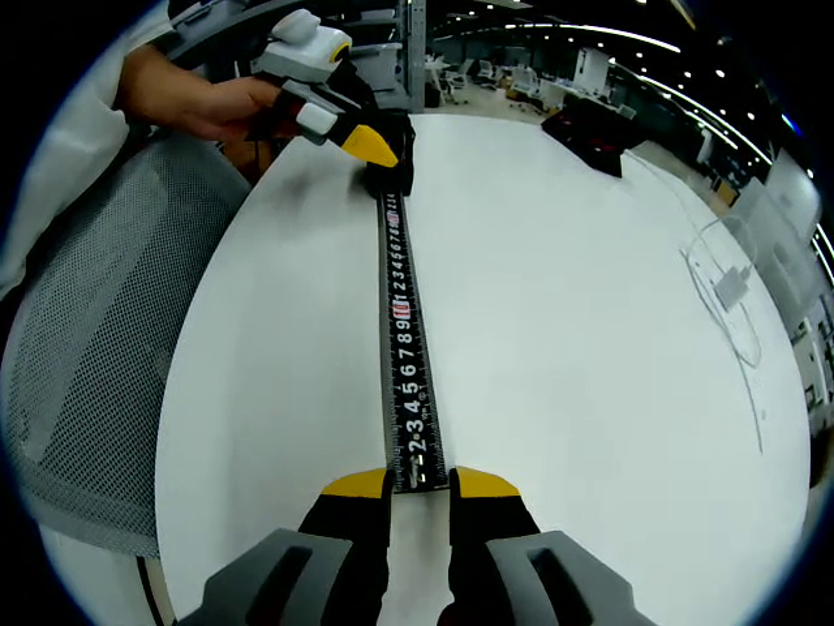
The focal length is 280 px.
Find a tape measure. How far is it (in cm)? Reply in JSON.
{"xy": [412, 427], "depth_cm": 12.8}
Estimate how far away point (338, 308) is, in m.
0.180
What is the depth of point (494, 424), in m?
0.142
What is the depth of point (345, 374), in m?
0.155
